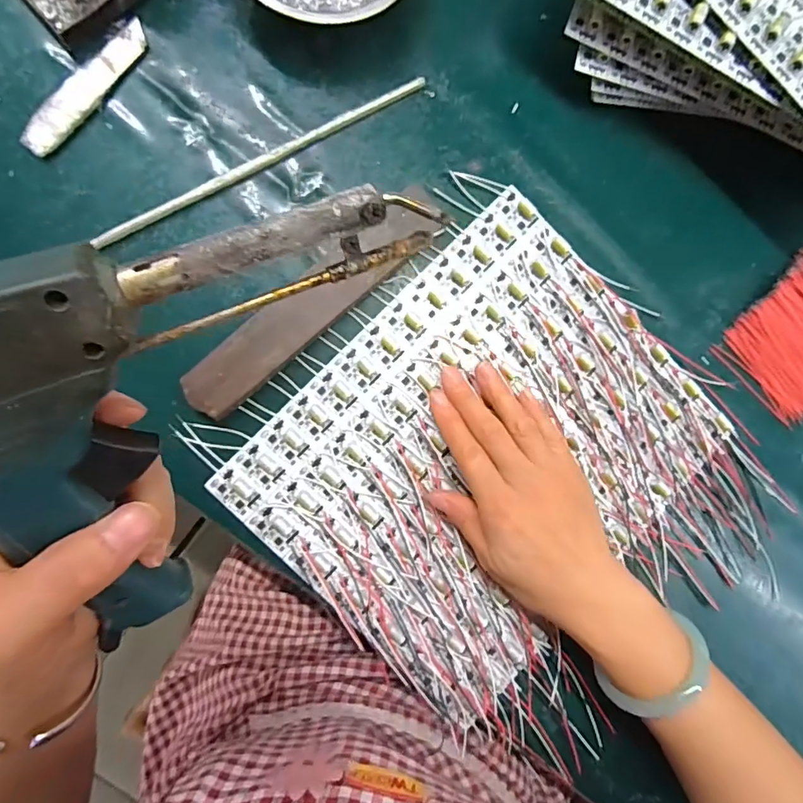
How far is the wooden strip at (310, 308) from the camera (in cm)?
31.8
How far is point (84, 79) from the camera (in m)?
0.30
